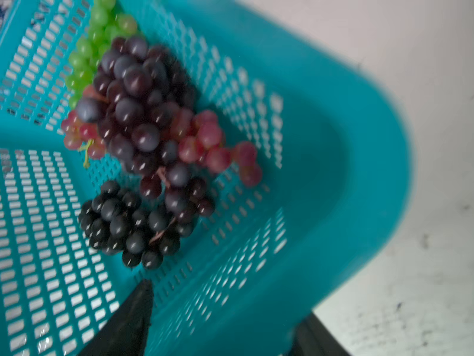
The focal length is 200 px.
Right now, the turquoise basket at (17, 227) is 22.6 centimetres from the gripper tips.
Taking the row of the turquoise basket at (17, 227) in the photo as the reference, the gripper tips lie below it.
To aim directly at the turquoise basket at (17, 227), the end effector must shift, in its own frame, down.
